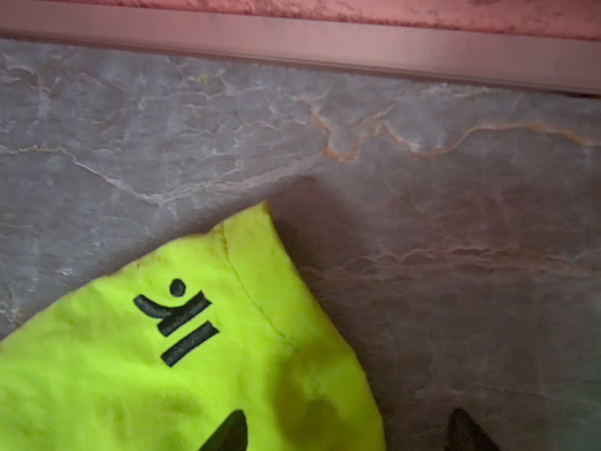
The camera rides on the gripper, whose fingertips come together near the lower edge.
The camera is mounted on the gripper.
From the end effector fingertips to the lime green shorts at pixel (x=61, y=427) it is four inches.
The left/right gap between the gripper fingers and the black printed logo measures two inches to the left.
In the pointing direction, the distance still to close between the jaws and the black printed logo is one inch.
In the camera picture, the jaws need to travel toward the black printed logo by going up.
